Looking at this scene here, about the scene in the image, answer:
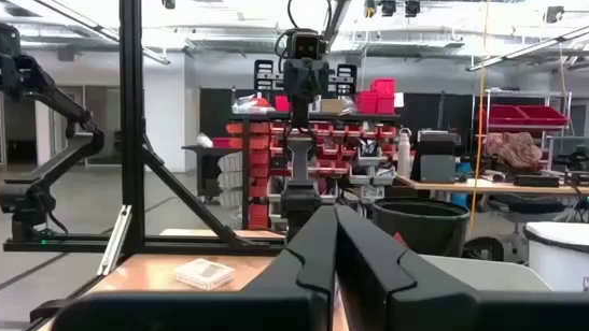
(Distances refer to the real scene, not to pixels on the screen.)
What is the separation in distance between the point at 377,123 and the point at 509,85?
3.787 metres

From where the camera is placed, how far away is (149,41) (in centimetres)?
492.1

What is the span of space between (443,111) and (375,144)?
2826 mm

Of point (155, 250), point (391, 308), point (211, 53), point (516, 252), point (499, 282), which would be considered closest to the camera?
point (391, 308)

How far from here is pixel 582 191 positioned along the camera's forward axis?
217.9 cm

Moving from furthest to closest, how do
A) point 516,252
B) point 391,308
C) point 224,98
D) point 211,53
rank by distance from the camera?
point 211,53
point 224,98
point 516,252
point 391,308

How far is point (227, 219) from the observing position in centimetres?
302.3

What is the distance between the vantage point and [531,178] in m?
2.327

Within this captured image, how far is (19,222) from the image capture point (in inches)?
29.59

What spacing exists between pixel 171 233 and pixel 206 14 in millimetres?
4206

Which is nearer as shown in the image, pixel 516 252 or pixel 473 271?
pixel 473 271

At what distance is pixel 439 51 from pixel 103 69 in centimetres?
477.7

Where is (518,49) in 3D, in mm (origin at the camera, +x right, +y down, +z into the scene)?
(3090, -1597, 4701)

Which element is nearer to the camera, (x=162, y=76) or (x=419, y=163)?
(x=419, y=163)

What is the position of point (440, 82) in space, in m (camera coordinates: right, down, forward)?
(2.070, -1.180, 4.861)

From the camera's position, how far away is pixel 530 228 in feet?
6.192

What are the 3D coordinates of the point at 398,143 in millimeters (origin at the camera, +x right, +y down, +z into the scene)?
(782, -166, 2594)

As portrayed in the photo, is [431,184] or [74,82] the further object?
[74,82]

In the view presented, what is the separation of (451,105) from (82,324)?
5170 mm

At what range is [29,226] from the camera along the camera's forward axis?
759mm

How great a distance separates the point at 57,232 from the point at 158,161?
0.311m

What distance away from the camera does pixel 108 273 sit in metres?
0.654

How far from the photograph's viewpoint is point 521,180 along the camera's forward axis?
7.682ft
